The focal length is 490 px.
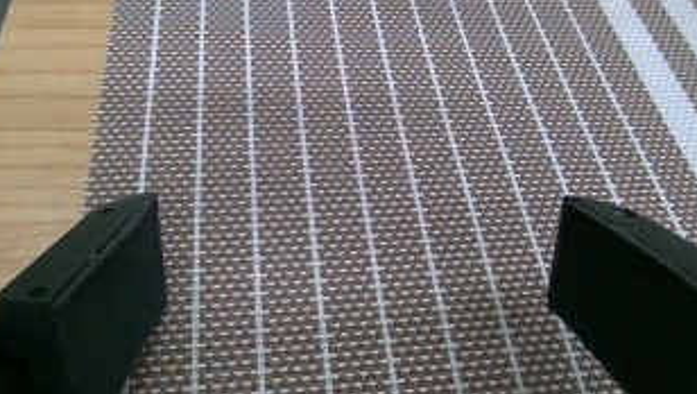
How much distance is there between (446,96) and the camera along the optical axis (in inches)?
5.40

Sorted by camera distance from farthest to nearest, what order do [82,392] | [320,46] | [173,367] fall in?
[320,46]
[173,367]
[82,392]

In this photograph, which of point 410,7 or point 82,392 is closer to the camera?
point 82,392

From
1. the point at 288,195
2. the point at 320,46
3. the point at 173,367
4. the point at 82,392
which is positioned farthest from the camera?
the point at 320,46

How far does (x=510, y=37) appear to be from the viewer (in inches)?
5.99

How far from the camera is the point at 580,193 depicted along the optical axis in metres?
0.127

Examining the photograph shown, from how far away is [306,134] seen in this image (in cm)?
12.5

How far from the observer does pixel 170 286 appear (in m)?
0.102

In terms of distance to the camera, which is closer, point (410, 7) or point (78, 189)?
point (78, 189)

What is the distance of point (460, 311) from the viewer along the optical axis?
0.353ft

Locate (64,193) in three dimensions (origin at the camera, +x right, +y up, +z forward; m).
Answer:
(-0.066, 0.001, 0.109)

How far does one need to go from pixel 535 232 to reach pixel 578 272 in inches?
1.25

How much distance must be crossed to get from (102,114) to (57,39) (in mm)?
31

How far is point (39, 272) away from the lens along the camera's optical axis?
61mm

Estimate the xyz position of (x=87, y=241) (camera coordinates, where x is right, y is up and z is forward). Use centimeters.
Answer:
(-3.8, -0.7, 6.9)

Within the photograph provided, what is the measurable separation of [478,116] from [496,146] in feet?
0.033

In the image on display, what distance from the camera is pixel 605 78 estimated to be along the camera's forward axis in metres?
0.149

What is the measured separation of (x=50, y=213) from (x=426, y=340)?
0.087 metres

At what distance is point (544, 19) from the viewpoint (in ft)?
0.520

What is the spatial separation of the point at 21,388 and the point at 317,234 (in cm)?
6.5

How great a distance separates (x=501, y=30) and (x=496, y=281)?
82mm

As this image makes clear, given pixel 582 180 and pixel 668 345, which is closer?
pixel 668 345

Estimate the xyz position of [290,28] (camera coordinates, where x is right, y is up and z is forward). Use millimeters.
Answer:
(-17, 50, 143)
